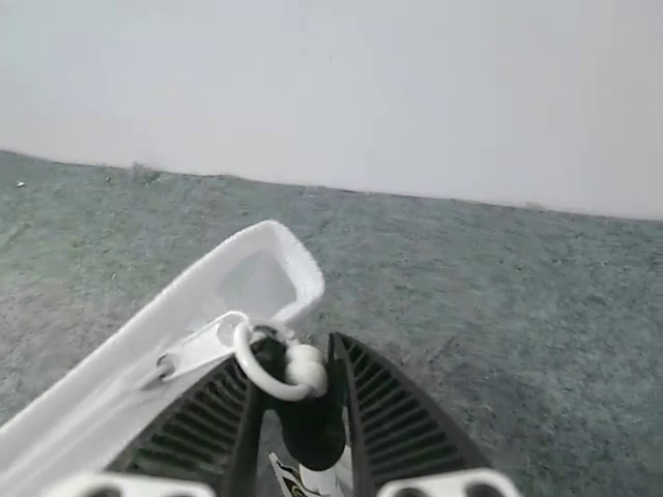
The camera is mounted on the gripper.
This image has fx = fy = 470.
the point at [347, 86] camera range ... 0.429 m
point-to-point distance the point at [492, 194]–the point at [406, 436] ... 0.416 m
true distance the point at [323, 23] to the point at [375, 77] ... 0.062 m
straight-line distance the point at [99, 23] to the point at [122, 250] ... 0.220 m
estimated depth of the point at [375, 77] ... 0.415 m
